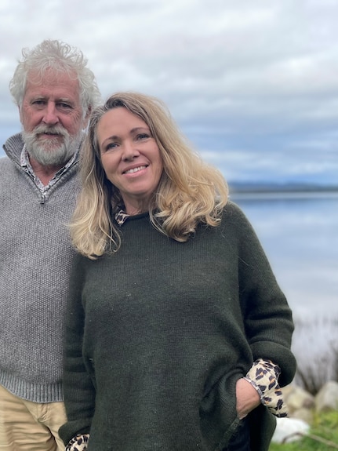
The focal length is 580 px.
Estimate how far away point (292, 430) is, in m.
4.46
